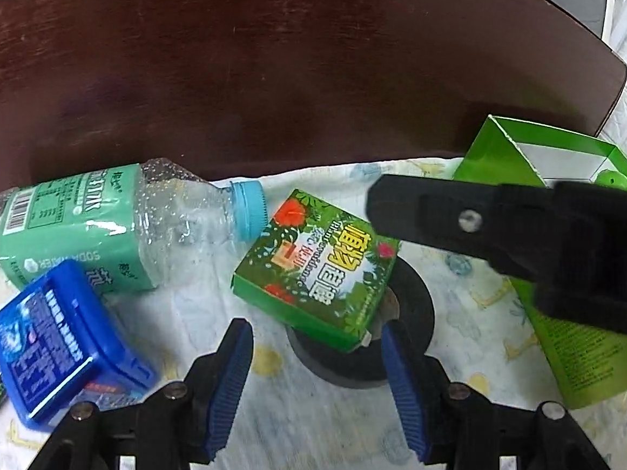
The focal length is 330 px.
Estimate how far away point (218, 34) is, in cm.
11.6
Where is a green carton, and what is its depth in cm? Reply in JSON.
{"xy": [318, 267], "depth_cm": 13.9}
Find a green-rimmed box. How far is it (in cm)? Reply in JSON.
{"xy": [591, 362], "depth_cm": 13.6}
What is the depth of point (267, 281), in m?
0.130
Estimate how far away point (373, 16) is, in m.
0.131
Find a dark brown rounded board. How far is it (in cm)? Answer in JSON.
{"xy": [219, 43], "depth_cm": 11.9}
